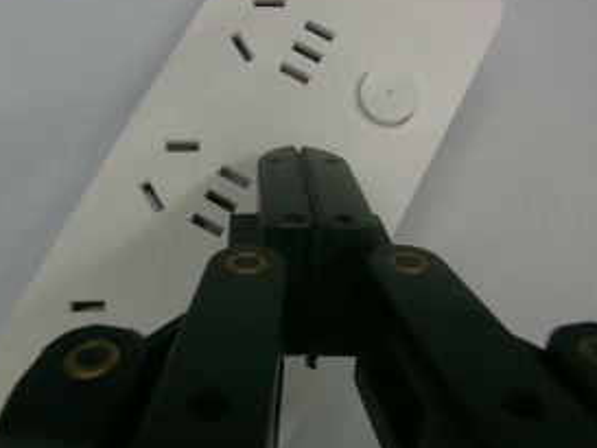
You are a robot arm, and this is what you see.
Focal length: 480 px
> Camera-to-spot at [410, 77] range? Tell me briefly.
Depth: 0.117m.
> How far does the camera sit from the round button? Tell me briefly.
The camera is 0.116m from the round button.
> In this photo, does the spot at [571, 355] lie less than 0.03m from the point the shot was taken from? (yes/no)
no
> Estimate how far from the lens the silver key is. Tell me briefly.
I don't see any silver key in this image.
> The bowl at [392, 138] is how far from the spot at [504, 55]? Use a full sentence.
I'd need a view that shows the bowl, and this one doesn't.
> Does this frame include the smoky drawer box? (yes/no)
no
